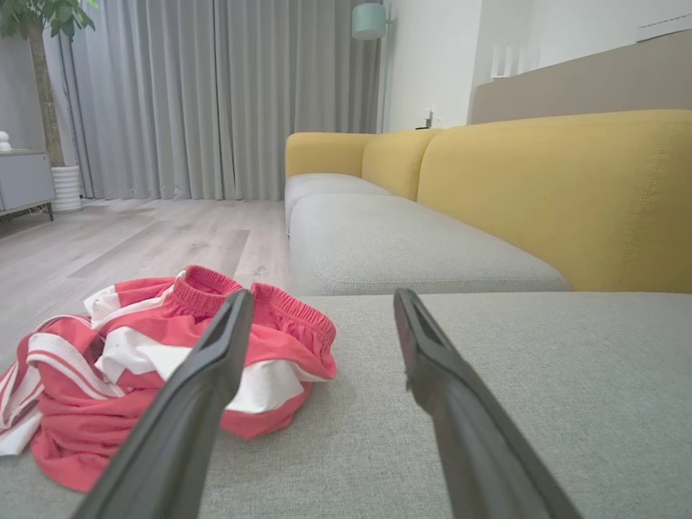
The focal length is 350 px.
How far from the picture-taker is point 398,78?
120.31 inches

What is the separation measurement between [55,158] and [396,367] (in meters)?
3.480

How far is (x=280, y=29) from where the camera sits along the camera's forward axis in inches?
131.53

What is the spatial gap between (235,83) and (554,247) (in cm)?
340.6

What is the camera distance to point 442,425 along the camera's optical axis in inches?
2.96

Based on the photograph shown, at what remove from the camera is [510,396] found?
297 mm

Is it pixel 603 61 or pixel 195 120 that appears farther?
pixel 195 120

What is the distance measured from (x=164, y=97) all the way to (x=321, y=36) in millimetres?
1618

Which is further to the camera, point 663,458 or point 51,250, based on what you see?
point 51,250

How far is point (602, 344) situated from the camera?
385 millimetres

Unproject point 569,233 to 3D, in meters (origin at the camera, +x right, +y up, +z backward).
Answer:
(0.510, 0.058, -0.832)

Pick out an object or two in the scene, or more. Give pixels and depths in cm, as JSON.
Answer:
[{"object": "yellow backrest", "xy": [582, 194], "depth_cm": 80.7}]

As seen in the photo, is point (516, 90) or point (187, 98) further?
point (187, 98)

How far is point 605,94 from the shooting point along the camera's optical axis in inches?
44.42

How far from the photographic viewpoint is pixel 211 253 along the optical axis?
1.881 m

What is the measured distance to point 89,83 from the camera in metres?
3.133

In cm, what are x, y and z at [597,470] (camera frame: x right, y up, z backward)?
(17.0, -14.2, -23.5)

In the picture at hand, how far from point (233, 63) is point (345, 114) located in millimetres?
1184
